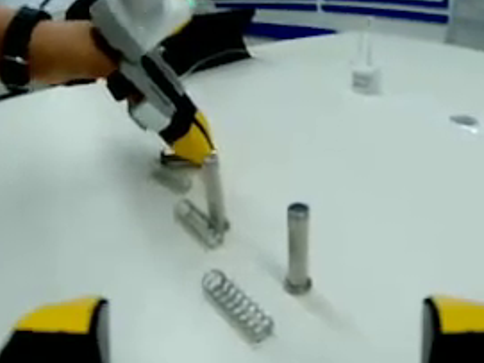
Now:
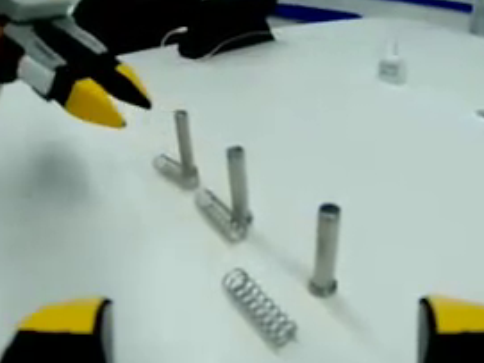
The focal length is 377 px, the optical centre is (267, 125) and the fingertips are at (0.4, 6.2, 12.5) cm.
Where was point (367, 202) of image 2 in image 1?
[342, 206]
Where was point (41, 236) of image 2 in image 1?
[30, 243]
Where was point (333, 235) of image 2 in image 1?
[303, 233]
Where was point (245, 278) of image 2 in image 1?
[223, 278]
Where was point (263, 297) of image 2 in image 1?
[240, 296]
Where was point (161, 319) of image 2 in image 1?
[145, 318]
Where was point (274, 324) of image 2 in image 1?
[251, 321]
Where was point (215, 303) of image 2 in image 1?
[195, 302]
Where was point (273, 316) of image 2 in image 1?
[251, 313]
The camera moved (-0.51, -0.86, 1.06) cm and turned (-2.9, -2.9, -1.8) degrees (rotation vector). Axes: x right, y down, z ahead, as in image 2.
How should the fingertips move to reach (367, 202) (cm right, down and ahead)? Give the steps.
Match in image 1: (342, 206)
Lens distortion: too large to triangulate
Depth by eye ≈ 27.4 cm
Right of the camera ≈ 7.5 cm
Down from the camera ≈ 5.8 cm
Offset = (right, down, depth) − fingertips = (7.5, 5.8, 27.4) − (0.4, 6.2, 12.5) = (7.1, -0.4, 14.9) cm
Between the fingers? no
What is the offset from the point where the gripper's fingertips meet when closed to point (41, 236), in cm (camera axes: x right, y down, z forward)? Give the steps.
Match in image 1: (30, 243)
Lens distortion: too large to triangulate
Depth by eye ≈ 23.9 cm
Right of the camera ≈ -17.0 cm
Down from the camera ≈ 8.4 cm
Offset = (right, down, depth) − fingertips = (-17.0, 8.4, 23.9) − (0.4, 6.2, 12.5) = (-17.4, 2.2, 11.4) cm
Between the fingers? no
